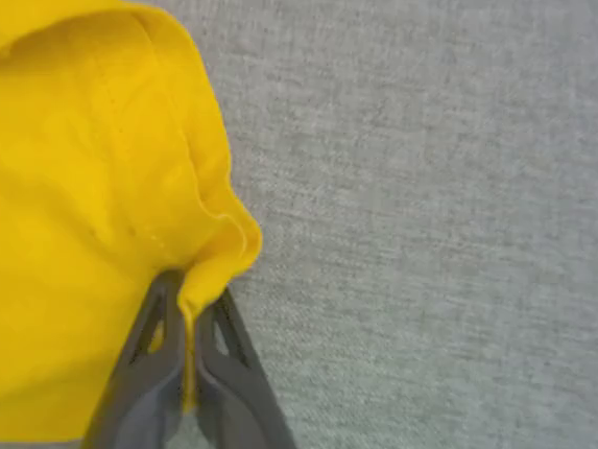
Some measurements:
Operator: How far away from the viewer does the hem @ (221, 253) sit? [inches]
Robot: approximately 3.8in
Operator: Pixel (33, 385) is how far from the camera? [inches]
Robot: approximately 3.6in
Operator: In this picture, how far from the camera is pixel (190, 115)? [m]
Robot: approximately 0.104m
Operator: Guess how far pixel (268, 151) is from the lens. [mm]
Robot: approximately 108mm
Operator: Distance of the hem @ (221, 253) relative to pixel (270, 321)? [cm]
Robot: approximately 1.7cm
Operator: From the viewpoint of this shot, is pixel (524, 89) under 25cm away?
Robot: yes
